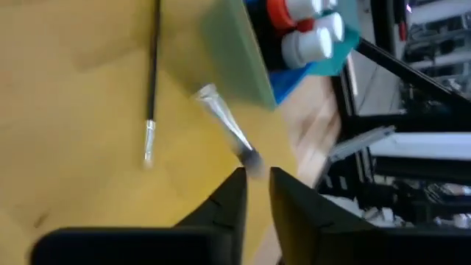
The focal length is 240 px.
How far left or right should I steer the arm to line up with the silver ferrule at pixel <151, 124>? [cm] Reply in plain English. With respect to the gripper tips, the lateral displacement of the silver ferrule at pixel <151, 124> is 7.8 cm to the left.
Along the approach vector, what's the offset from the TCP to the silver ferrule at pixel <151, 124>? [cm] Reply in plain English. The forward offset of the silver ferrule at pixel <151, 124> from the gripper's fingertips along the tool axis is 8.0 cm.
